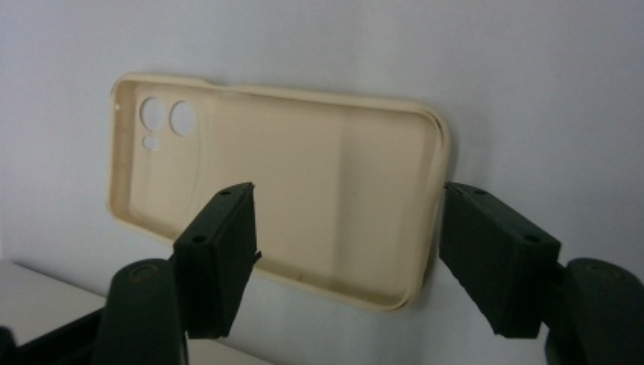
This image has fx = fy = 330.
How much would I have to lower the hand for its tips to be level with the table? I'd estimate 2.3 centimetres.
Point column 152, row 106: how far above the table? Its height is 0.0 centimetres.
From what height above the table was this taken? The camera is at 12.9 centimetres.
